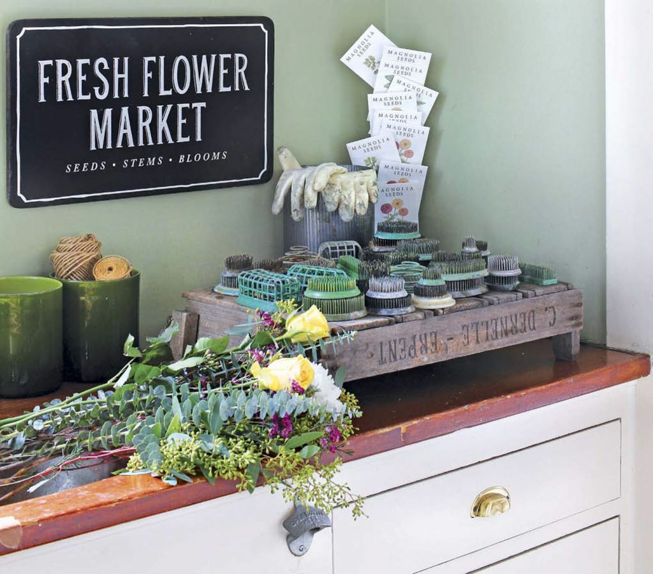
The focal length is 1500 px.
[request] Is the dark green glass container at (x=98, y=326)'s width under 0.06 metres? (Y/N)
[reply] N
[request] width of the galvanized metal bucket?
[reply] roughly 0.15 metres
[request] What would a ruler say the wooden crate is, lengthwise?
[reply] roughly 0.59 metres
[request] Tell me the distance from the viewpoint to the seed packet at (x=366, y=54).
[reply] roughly 2.60 metres
